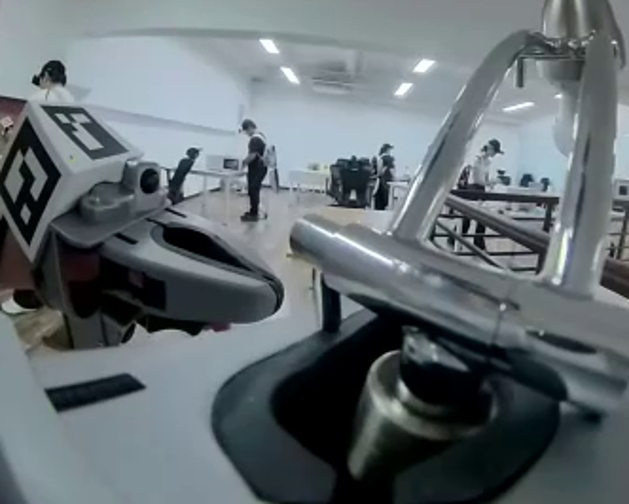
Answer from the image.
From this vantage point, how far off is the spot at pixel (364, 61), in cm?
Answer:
That's 444.6 centimetres.
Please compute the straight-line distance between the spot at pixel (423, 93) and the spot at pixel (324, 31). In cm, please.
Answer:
Close to 362.8 centimetres.
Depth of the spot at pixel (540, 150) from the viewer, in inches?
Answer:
Roughly 145.6 inches from the viewpoint.
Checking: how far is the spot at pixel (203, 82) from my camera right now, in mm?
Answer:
It's about 4758 millimetres away.
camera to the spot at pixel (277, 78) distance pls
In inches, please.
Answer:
Its depth is about 195.7 inches.
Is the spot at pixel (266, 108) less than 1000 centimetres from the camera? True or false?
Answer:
true
